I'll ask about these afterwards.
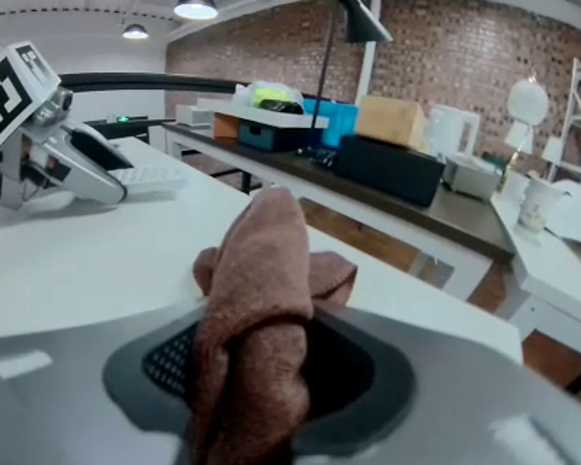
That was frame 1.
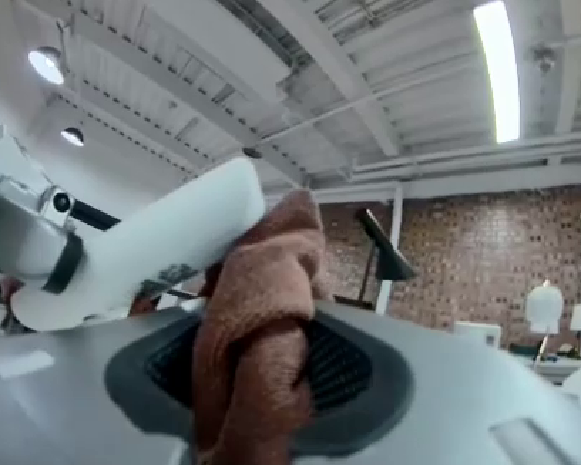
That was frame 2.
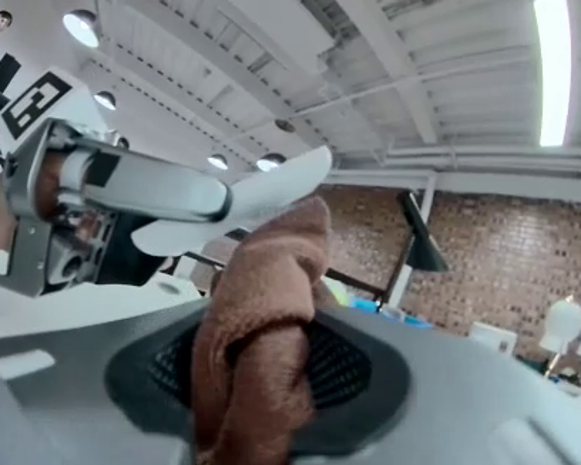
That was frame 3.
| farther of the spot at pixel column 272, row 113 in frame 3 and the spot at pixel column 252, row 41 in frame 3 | the spot at pixel column 272, row 113 in frame 3 |
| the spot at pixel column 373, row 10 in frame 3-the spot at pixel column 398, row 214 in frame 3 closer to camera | the spot at pixel column 373, row 10 in frame 3 |
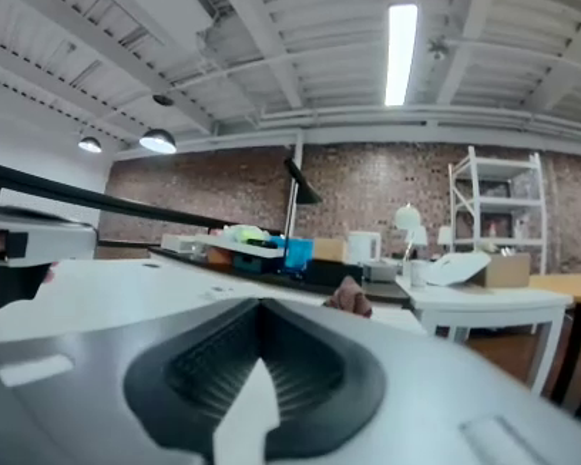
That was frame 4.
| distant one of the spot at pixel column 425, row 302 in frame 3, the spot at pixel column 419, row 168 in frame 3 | the spot at pixel column 419, row 168 in frame 3 |
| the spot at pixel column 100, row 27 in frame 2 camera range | 1.29 m |
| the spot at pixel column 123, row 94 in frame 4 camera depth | 2.61 m |
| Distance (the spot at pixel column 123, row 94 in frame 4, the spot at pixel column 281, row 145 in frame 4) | 3.07 m |
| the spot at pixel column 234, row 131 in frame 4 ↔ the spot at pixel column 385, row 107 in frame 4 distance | 2.56 m |
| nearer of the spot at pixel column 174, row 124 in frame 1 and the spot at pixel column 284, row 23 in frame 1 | the spot at pixel column 174, row 124 in frame 1 |
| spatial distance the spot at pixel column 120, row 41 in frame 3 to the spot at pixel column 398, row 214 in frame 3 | 5.52 m |
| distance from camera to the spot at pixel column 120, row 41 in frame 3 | 2.18 m |
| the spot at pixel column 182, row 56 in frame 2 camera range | 1.83 m |
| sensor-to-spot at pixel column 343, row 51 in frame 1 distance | 1.99 m |
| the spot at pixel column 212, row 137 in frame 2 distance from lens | 3.56 m |
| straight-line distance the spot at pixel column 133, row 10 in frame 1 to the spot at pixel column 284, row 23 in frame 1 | 3.73 m |
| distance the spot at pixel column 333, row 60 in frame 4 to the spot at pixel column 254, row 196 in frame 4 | 2.23 m |
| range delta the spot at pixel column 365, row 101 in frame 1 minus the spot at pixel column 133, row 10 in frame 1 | -1.92 m |
